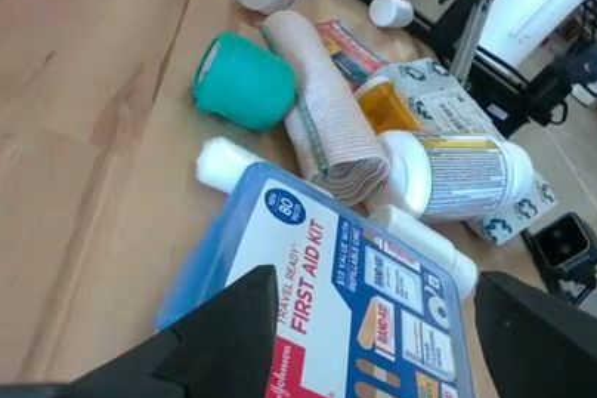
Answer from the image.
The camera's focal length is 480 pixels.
With the picture turned half a revolution, where would the teal cap at x=244, y=80 lie relative to the gripper, left or right?
right
If the teal cap at x=244, y=80 slid a bit leftward in the camera's view, would the room between it and the gripper become smaller or larger?
larger
